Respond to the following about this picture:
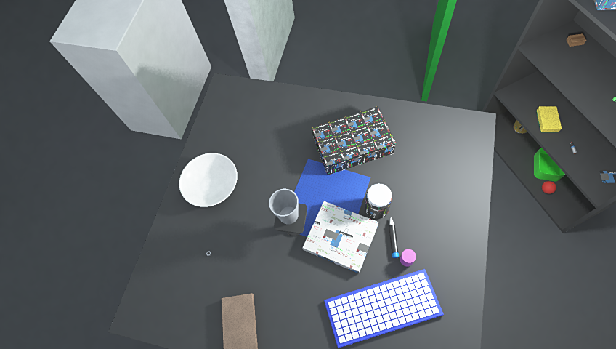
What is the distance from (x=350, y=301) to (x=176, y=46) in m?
1.580

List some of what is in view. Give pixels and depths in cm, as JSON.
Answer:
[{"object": "cylinder", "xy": [407, 257], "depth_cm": 115.6}, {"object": "cup", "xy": [285, 206], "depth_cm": 119.1}, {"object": "box", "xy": [341, 236], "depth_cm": 121.8}, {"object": "marker", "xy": [393, 239], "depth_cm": 121.0}]

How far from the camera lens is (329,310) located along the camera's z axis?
3.757 feet

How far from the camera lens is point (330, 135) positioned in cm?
131.6

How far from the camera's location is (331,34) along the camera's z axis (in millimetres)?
2535

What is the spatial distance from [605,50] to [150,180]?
214.7 centimetres

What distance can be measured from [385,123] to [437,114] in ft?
0.701

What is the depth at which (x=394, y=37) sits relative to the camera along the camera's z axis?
248.1 centimetres

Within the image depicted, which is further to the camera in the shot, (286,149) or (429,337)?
(286,149)

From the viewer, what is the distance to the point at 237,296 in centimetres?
117.7

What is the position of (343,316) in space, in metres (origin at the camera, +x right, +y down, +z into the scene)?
(0.099, 0.391, 1.132)

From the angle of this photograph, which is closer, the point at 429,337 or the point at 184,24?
the point at 429,337

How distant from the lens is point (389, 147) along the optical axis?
4.268 feet

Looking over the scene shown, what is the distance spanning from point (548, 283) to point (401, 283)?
1.049 m

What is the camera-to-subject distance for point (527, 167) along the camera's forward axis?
2037mm

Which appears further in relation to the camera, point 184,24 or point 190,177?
point 184,24

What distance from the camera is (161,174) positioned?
2.222 m

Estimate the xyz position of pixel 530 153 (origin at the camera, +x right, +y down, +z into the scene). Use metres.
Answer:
(1.120, -0.104, 2.067)
